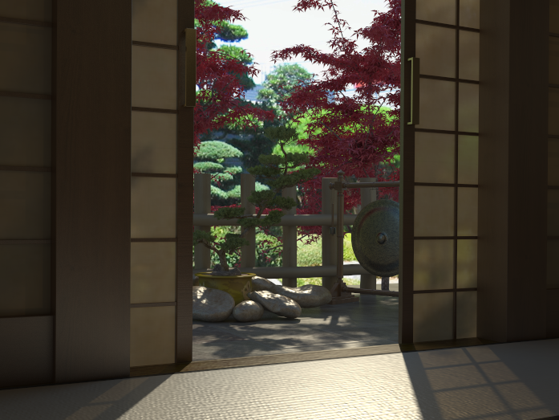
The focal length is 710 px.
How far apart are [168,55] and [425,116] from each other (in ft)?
4.19

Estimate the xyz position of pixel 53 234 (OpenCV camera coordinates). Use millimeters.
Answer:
(-773, 85, 2389)

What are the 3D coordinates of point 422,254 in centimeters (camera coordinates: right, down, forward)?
(66, 21, 335)

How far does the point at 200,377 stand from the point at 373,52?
17.0 ft

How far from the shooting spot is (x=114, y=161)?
8.03 ft

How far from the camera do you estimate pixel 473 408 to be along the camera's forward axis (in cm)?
213

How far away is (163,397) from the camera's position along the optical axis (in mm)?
2170

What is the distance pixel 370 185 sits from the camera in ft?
18.1

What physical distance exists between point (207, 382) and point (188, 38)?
1299mm

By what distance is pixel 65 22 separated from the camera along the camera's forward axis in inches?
93.3

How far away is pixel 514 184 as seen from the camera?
3.35 m

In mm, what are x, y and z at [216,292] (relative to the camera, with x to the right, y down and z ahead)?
(-421, 548, 4691)

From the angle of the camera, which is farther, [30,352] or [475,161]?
[475,161]

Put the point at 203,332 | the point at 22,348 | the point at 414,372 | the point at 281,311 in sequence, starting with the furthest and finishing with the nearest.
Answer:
the point at 281,311 → the point at 203,332 → the point at 414,372 → the point at 22,348

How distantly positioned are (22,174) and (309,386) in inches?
47.4

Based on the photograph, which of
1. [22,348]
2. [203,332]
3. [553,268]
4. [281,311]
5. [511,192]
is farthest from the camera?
[281,311]

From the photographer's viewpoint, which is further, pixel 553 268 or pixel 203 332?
pixel 203 332

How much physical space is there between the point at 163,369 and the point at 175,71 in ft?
3.75

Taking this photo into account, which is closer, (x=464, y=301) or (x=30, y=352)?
(x=30, y=352)

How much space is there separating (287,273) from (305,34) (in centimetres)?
500

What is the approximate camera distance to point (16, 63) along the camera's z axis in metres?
2.38

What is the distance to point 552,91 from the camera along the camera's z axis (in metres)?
3.61

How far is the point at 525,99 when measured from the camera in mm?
3388
